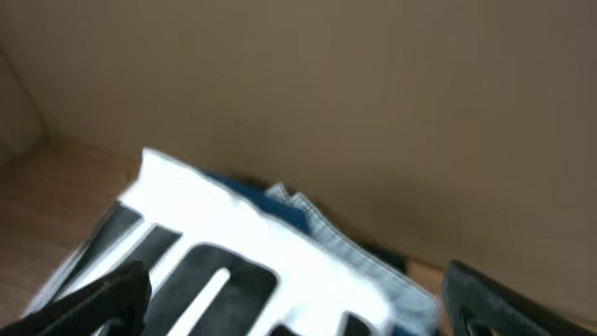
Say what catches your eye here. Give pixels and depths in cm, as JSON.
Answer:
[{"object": "plain wall", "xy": [374, 93], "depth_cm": 22.4}]

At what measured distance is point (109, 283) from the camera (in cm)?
7.6

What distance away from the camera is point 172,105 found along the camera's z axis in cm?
30.1

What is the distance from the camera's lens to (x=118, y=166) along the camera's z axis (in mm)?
390

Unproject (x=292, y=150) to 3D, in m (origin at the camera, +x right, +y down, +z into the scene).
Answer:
(-0.006, -0.017, 0.292)

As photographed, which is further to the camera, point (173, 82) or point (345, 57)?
point (173, 82)

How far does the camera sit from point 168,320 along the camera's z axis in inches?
6.39

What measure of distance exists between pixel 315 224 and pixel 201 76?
16.4 centimetres

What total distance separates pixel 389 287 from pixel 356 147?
0.375 feet

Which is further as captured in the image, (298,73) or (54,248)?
(54,248)

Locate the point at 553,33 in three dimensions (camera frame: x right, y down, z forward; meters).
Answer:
(0.141, -0.075, 0.165)

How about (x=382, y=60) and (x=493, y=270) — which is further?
(x=493, y=270)

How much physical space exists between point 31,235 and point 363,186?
0.347 metres

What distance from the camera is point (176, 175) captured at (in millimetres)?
228

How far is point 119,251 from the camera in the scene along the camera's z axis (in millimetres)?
184

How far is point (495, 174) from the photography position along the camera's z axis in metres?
0.236

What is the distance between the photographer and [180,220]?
0.660ft

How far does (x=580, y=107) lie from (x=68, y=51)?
0.425 meters
